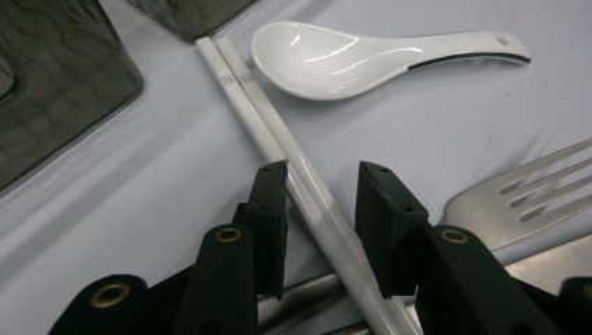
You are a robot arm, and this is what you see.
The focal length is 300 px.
What depth does the camera see the surface at (335, 147) at in cm? Return JSON. -> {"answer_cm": 12.9}
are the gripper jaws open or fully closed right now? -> Open, with a gap between them
Estimate depth: the fork located at (531, 190). Give it in cm. Return JSON. -> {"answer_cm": 12.0}
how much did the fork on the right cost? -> Can't tell the fork's price from a photo.
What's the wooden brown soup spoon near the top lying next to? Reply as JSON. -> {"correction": "the soup spoon is glossy white, not wooden brown", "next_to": "a pair of chopsticks"}
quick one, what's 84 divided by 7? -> It's 12
